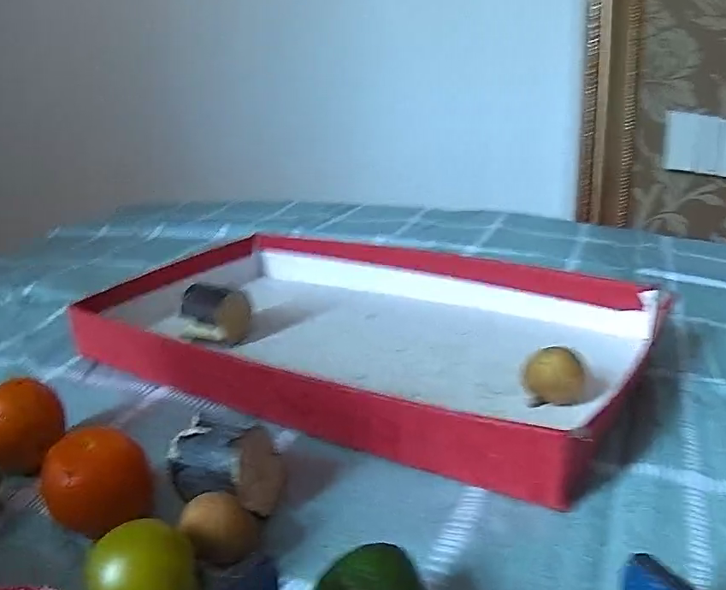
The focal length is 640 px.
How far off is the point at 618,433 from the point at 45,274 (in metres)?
0.54

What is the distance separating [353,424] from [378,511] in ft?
0.14

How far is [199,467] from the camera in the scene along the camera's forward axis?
0.703ft

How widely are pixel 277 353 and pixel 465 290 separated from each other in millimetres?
131

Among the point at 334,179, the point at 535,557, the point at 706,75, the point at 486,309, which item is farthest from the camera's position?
the point at 334,179

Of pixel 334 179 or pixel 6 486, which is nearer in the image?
pixel 6 486

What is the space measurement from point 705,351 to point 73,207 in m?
1.05

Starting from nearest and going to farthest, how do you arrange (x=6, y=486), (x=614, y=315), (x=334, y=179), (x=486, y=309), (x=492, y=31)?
(x=6, y=486), (x=614, y=315), (x=486, y=309), (x=492, y=31), (x=334, y=179)

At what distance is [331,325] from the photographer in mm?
397

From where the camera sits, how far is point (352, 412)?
0.826 feet

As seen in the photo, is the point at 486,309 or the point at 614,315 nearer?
the point at 614,315

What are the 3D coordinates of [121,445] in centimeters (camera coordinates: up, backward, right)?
(-5.2, -22.0, -9.0)

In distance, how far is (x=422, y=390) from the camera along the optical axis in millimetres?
311

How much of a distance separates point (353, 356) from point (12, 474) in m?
0.19

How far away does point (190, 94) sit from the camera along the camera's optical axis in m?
0.99

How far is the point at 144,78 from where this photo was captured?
995 mm

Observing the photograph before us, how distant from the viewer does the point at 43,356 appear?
1.257ft

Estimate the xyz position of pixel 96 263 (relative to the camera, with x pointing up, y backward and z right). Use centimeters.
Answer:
(3.9, -59.7, -26.4)

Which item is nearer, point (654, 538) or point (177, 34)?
point (654, 538)

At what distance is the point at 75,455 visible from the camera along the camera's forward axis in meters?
0.21

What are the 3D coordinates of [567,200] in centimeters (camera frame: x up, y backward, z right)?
(15.3, -95.2, 31.0)

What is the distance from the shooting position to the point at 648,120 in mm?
820

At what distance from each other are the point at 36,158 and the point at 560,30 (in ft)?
2.99
